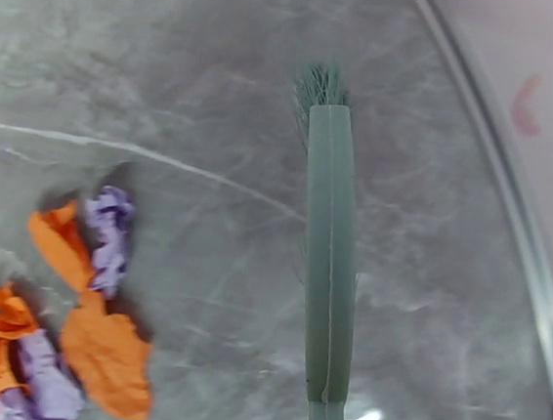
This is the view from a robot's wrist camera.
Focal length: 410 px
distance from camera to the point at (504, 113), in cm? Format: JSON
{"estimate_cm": 31.4}
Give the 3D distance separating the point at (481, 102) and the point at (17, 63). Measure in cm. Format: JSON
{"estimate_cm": 36.7}
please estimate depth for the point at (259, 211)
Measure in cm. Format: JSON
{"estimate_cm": 25.9}
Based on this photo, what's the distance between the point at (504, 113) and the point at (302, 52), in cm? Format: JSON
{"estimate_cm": 18.8}
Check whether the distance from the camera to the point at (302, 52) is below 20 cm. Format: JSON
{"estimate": false}
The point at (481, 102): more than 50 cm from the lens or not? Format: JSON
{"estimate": false}
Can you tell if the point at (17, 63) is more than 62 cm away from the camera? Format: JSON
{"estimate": false}
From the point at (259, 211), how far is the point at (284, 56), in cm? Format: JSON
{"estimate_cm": 10.6}
